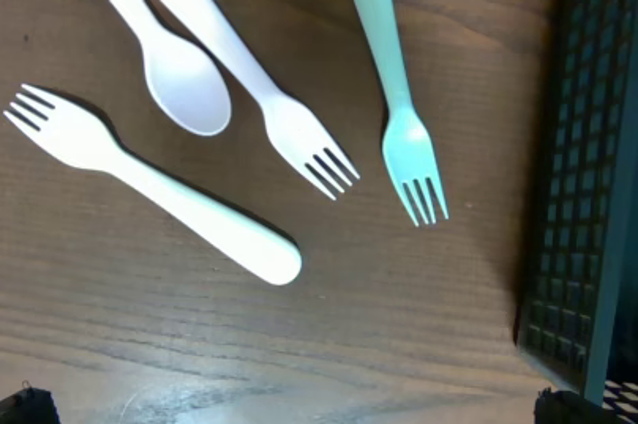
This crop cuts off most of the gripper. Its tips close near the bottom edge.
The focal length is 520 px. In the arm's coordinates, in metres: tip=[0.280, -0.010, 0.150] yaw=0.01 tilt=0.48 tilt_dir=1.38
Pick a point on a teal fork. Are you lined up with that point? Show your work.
Teal fork: at (408, 152)
Where the gripper would land: (254, 310)
Error right in the image ≈ 0.076 m
Error up in the image ≈ 0.079 m
Image right, in the arm's axes = (cos(yaw), sin(yaw)) = (cos(0.01), sin(0.01)) = (1.000, 0.010)
Image up, in the arm's axes = (-sin(yaw), cos(yaw)) = (-0.010, 1.000)
Move = error right × image right + error up × image up = 0.076 × (1.000, 0.010) + 0.079 × (-0.010, 1.000) = (0.075, 0.080) m
New position = tip + move = (0.280, -0.010) + (0.075, 0.080) = (0.355, 0.070) m
Distance to move = √(0.075² + 0.080²) = 0.110 m
Lined up (within 0.02 m)? 0.110 ≥ 0.02, so no
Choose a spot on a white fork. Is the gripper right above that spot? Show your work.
White fork: at (60, 126)
Where the gripper would land: (254, 310)
Error right in the image ≈ -0.093 m
Error up in the image ≈ 0.088 m
Image right, in the arm's axes = (cos(yaw), sin(yaw)) = (cos(0.01), sin(0.01)) = (1.000, 0.010)
Image up, in the arm's axes = (-sin(yaw), cos(yaw)) = (-0.010, 1.000)
Move = error right × image right + error up × image up = -0.093 × (1.000, 0.010) + 0.088 × (-0.010, 1.000) = (-0.094, 0.087) m
New position = tip + move = (0.280, -0.010) + (-0.094, 0.087) = (0.186, 0.077) m
Distance to move = √((-0.094)² + 0.087²) = 0.128 m
Lined up (within 0.02 m)? 0.128 ≥ 0.02, so no
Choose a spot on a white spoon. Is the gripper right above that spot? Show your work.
White spoon: at (187, 87)
Where the gripper would land: (254, 310)
Error right in the image ≈ -0.034 m
Error up in the image ≈ 0.108 m
Image right, in the arm's axes = (cos(yaw), sin(yaw)) = (cos(0.01), sin(0.01)) = (1.000, 0.010)
Image up, in the arm's axes = (-sin(yaw), cos(yaw)) = (-0.010, 1.000)
Move = error right × image right + error up × image up = -0.034 × (1.000, 0.010) + 0.108 × (-0.010, 1.000) = (-0.035, 0.108) m
New position = tip + move = (0.280, -0.010) + (-0.035, 0.108) = (0.245, 0.098) m
Distance to move = √((-0.035)² + 0.108²) = 0.114 m
Lined up (within 0.02 m)? 0.114 ≥ 0.02, so no
